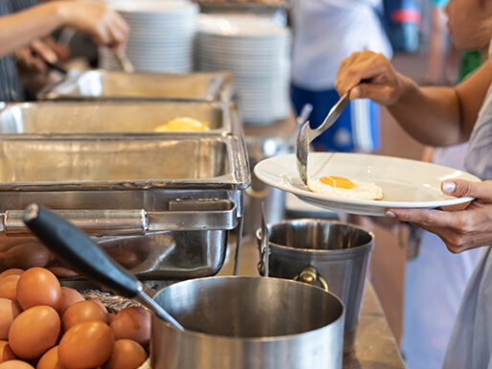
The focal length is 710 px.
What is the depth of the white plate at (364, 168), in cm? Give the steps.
Endpoints: (254, 175), (472, 196)
Physical size ≈ 32.9 cm
Size in pixels = √((472 - 254)² + (196 - 175)²) = 219 px
Distance from the camera = focal length · physical size / size in pixels = 710 · 32.9 / 219 = 106.7 cm
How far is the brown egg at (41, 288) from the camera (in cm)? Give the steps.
Endpoints: (16, 288), (61, 288)
Physical size ≈ 5.0 cm
Size in pixels = 61 - 16 = 45 px
Distance from the camera = focal length · physical size / size in pixels = 710 · 5.0 / 45 = 78.9 cm
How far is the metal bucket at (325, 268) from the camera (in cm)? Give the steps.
Endpoints: (344, 222), (344, 350)
Physical size ≈ 18.3 cm
Size in pixels = 350 - 222 = 128 px
Distance from the camera = focal length · physical size / size in pixels = 710 · 18.3 / 128 = 101.5 cm
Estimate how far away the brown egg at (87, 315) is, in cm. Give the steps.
Endpoints: (61, 320), (107, 310)
Physical size ≈ 5.1 cm
Size in pixels = √((107 - 61)² + (320 - 310)²) = 47 px
Distance from the camera = focal length · physical size / size in pixels = 710 · 5.1 / 47 = 77.0 cm
